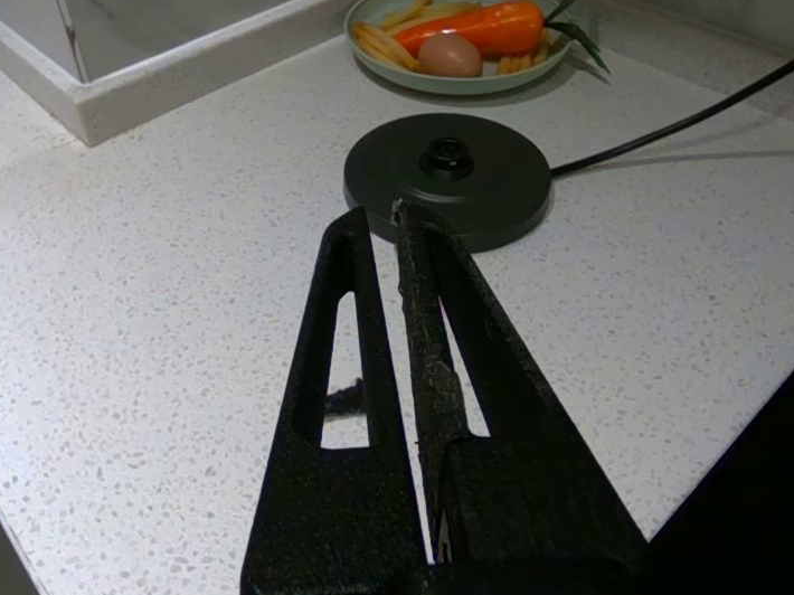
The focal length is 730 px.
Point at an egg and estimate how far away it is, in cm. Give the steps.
Position in the image: (447, 53)
Edges: (418, 54), (480, 54)
Size in pixels = 480 − 418 = 62 px
Physical size ≈ 4.8 cm
Depth = focal length × physical size ÷ size in pixels = 730 × 4.8 ÷ 62 = 56.5 cm
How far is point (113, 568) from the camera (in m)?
0.320
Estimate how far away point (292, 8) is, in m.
0.629
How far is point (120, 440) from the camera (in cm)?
36.7
